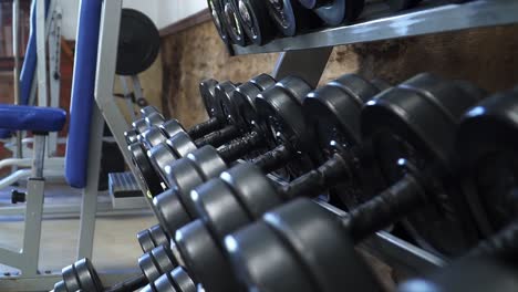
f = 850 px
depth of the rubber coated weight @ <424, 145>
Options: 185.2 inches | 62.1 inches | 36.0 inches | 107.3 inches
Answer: 36.0 inches
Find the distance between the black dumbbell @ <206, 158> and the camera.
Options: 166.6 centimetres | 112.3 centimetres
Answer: 112.3 centimetres
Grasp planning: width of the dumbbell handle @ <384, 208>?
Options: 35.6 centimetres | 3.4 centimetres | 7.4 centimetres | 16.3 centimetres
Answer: 3.4 centimetres
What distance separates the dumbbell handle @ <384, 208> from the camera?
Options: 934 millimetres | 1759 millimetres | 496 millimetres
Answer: 934 millimetres
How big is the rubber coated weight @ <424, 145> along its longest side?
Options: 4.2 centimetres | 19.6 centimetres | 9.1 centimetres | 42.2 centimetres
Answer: 19.6 centimetres
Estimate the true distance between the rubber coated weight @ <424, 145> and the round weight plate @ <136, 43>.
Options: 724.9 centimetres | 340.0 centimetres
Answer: 340.0 centimetres
